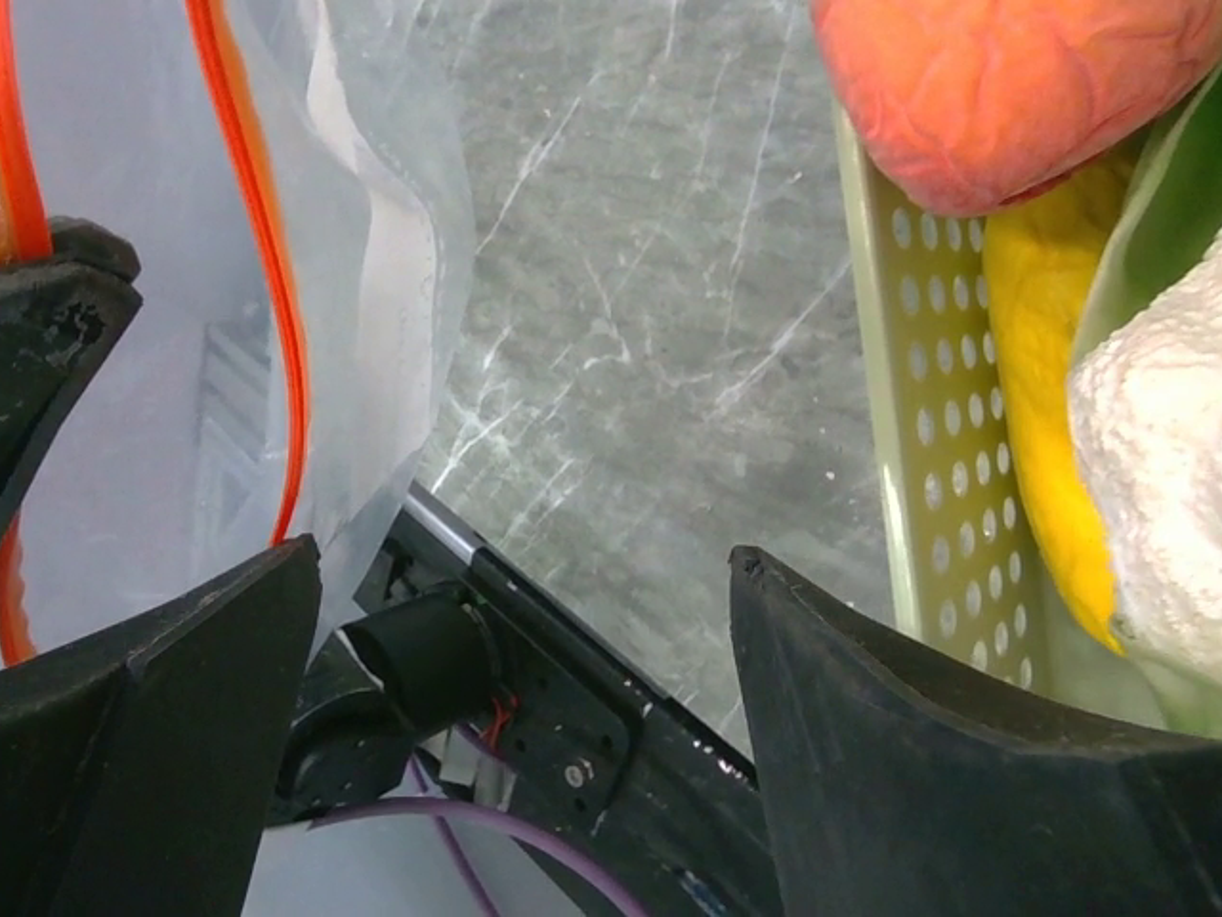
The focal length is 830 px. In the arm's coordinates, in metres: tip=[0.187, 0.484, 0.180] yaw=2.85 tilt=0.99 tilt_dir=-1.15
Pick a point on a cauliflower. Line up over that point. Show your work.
Cauliflower: at (1207, 392)
Where the gripper would land: (899, 448)
Gap right in the picture ≈ 0.088 m
Gap up in the picture ≈ 0.033 m
Picture right, in the arm's axes = (cos(yaw), sin(yaw)) = (cos(2.85), sin(2.85)) = (-0.958, 0.287)
Picture up, in the arm's axes = (-sin(yaw), cos(yaw)) = (-0.287, -0.958)
Move = gap right * picture right + gap up * picture up = 0.088 * (-0.958, 0.287) + 0.033 * (-0.287, -0.958) = (-0.094, -0.006) m
Goal = tip + move = (0.187, 0.484) + (-0.094, -0.006) = (0.093, 0.478) m
Distance to move = sqrt((-0.094)^2 + (-0.006)^2) = 0.094 m
Already lined up (within 0.02 m)? 0.094 >= 0.02, so no
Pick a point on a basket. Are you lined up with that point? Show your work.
Basket: at (978, 602)
Where the gripper would land: (899, 448)
Gap right in the picture ≈ 0.043 m
Gap up in the picture ≈ -0.027 m
Picture right, in the arm's axes = (cos(yaw), sin(yaw)) = (cos(2.85), sin(2.85)) = (-0.958, 0.287)
Picture up, in the arm's axes = (-sin(yaw), cos(yaw)) = (-0.287, -0.958)
Move = gap right * picture right + gap up * picture up = 0.043 * (-0.958, 0.287) + (-0.027) * (-0.287, -0.958) = (-0.033, 0.038) m
Goal = tip + move = (0.187, 0.484) + (-0.033, 0.038) = (0.154, 0.522) m
Distance to move = sqrt((-0.033)^2 + 0.038^2) = 0.050 m
Lined up (within 0.02 m)? 0.050 >= 0.02, so no
